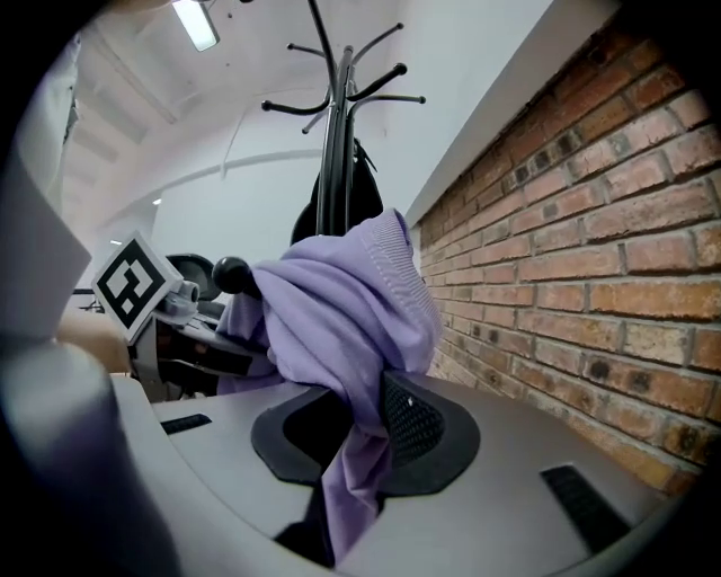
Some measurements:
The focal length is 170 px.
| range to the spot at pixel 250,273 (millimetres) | 100 |
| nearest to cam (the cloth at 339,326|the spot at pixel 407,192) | cloth at 339,326 |
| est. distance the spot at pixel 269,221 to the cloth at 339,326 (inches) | 52.6 |
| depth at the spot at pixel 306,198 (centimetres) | 115.0 |
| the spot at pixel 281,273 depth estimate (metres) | 0.103 |
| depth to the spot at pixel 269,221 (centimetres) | 112.6 |
